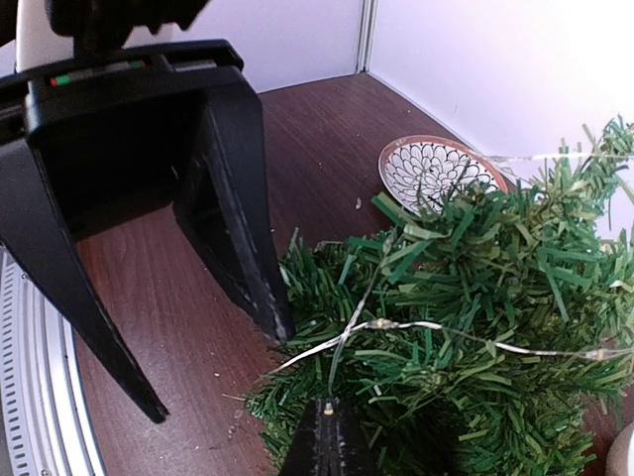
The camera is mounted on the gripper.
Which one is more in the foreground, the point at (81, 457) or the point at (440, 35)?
point at (81, 457)

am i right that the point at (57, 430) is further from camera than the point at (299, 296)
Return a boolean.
true

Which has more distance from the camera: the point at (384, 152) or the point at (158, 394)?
point at (384, 152)

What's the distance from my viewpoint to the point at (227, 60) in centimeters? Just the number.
10.6

